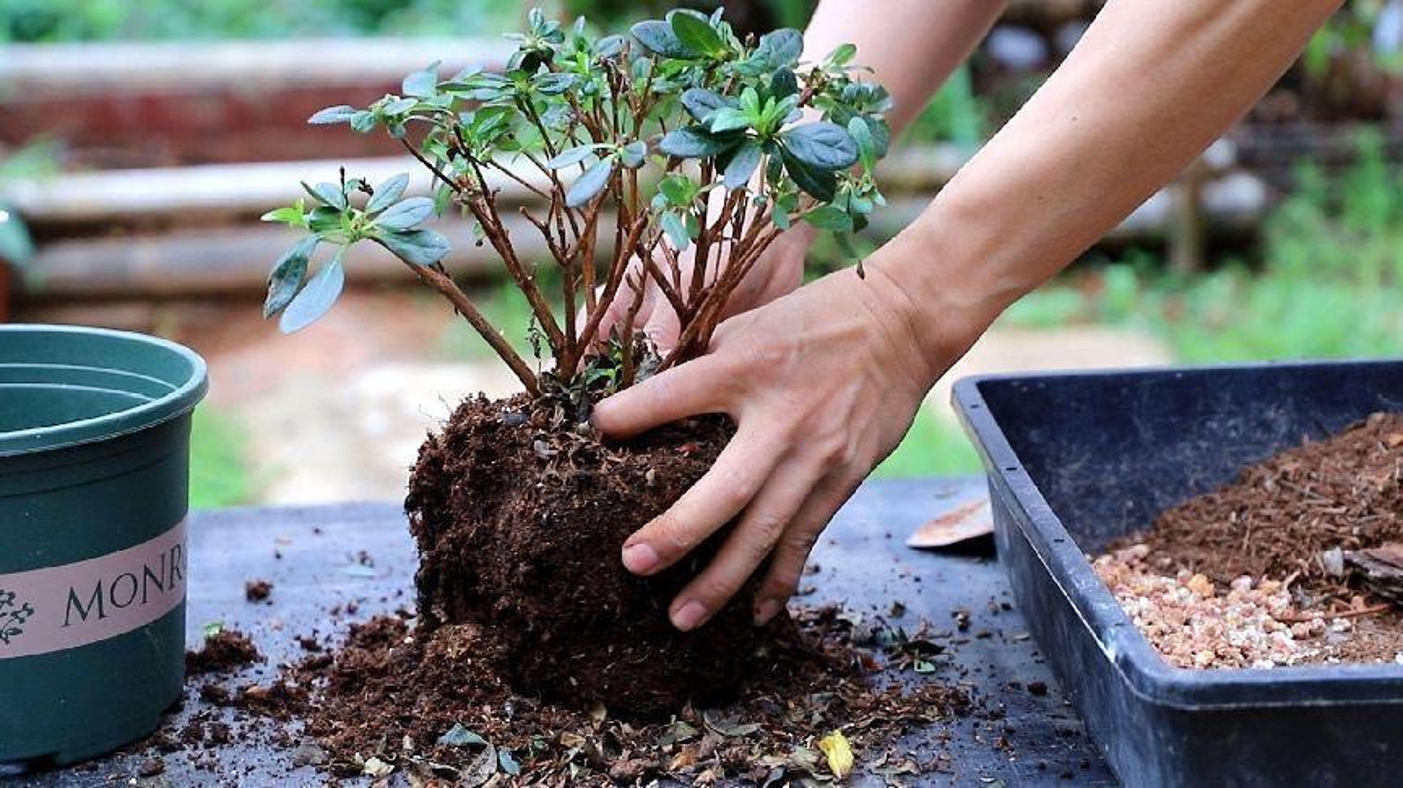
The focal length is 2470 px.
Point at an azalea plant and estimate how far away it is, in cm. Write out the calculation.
Location: (606, 181)
Edge pixels: (280, 259), (884, 122)
Size in the image = √((884 - 280)² + (259 - 122)²) = 619 px
Real size ≈ 27.0 cm
Distance from the camera = focal length × real size / size in the image = 2470 × 27.0 / 619 = 107.7 cm
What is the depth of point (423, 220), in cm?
103.2
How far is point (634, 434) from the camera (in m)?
1.09
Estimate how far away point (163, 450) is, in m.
1.08
